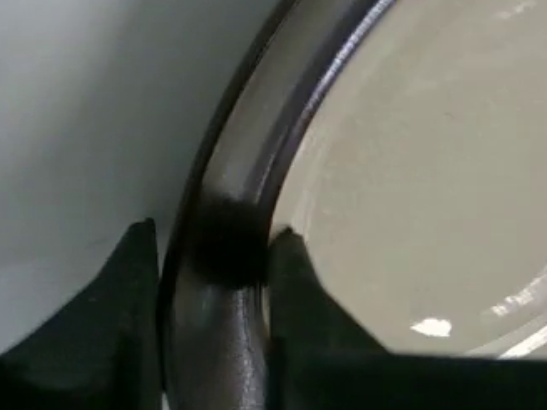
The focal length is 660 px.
What's the camera's distance to the surface at 79,4 in metres? Use a full sentence.
The photo places the surface at 79,4 at a depth of 0.114 metres.
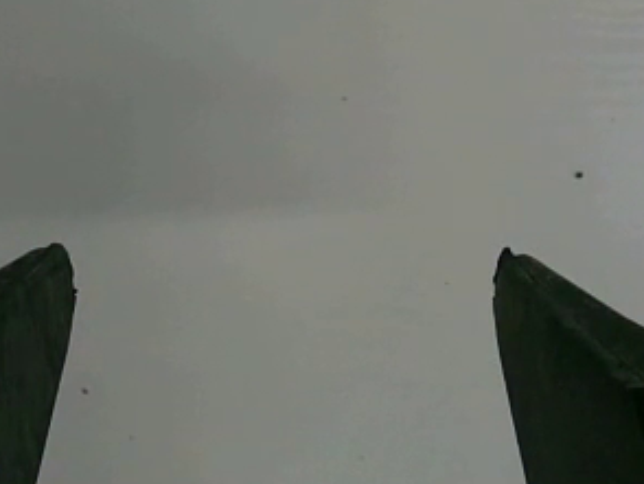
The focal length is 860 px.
What's the camera's distance to the surface at 200,31 in metres? Use a full sentence.
The photo places the surface at 200,31 at a depth of 0.276 metres.
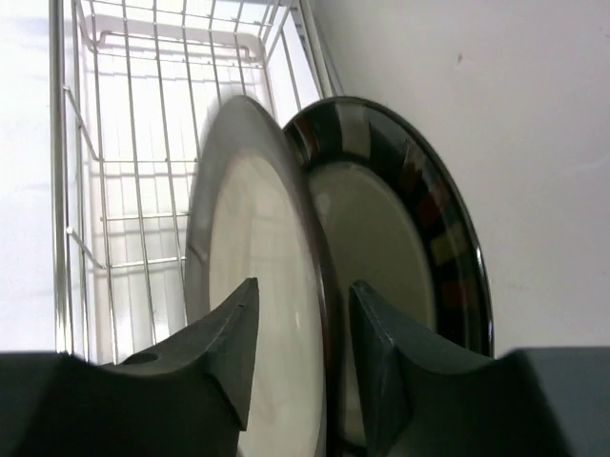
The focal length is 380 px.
What's the camera's distance to the surface at 362,69 in metres? Use a full sentence.
The photo places the surface at 362,69 at a depth of 0.484 metres.
